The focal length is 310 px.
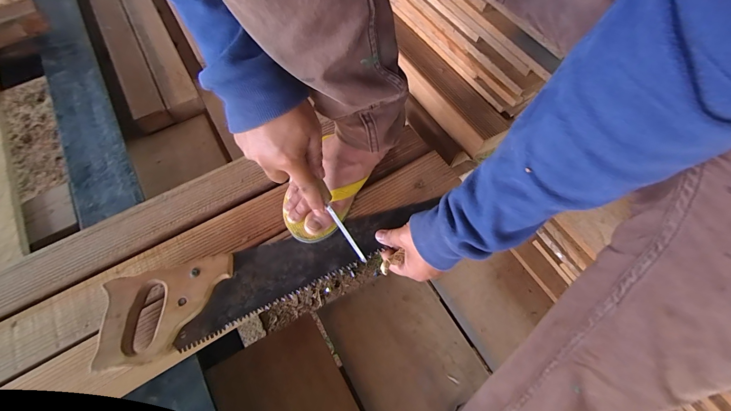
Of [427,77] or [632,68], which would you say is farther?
[427,77]

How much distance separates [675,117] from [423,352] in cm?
44.4

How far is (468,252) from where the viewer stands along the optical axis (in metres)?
0.322

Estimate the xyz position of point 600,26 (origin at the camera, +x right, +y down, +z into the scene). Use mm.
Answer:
(162, -123, 216)

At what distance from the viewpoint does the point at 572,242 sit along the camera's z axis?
19.20 inches

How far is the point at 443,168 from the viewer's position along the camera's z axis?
480 mm

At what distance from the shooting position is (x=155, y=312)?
0.396 m

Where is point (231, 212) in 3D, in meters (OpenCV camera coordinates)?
(-0.194, 0.010, 0.453)

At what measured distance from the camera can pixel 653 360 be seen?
0.258m

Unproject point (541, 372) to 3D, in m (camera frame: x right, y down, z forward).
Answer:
(0.177, 0.167, 0.315)

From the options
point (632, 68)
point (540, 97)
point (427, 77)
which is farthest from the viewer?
point (427, 77)

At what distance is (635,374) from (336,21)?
15.16 inches

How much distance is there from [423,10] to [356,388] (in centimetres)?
64.2

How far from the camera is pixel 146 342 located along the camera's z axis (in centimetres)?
38.2

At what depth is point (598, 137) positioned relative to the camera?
8.16 inches

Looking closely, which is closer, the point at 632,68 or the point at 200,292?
the point at 632,68

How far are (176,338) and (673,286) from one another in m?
0.479

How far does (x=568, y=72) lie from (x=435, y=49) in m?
0.389

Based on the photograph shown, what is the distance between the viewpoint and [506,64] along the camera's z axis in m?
0.463

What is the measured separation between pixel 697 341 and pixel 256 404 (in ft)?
1.709

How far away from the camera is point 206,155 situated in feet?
2.284

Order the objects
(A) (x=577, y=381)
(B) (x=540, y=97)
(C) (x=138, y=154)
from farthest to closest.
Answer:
(C) (x=138, y=154) → (A) (x=577, y=381) → (B) (x=540, y=97)

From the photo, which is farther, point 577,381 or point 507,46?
point 507,46
